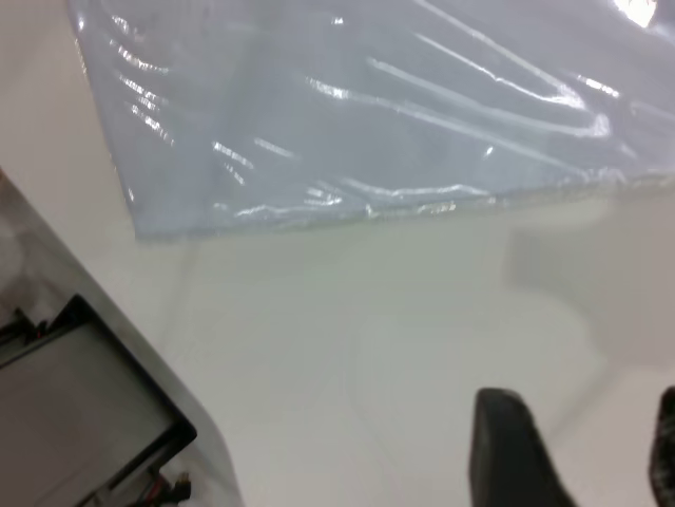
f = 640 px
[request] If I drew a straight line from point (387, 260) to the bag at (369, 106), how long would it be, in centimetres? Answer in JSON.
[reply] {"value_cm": 5.4}
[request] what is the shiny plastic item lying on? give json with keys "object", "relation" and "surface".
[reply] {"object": "shiny plastic bag", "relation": "on", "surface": "pale tabletop"}
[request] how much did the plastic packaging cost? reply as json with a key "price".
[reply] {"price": "can't tell from the photo"}
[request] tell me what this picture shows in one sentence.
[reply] a shiny, wrinkled plastic bag lies on a pale tabletop, with two dark gripper fingertips at the bottom right and a black-framed device with some wires at the lower left.
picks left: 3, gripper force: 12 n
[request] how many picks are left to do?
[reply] there are 3 picks left.
